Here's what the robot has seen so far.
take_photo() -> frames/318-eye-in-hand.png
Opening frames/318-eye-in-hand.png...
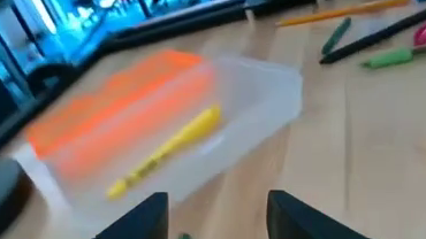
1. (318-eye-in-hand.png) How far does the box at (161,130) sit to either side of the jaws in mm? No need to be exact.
left by 36 mm
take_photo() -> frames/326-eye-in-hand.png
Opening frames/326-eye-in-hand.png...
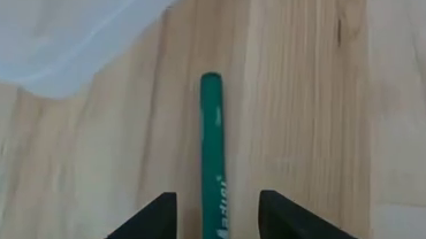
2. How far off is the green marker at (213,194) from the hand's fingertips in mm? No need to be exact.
15 mm
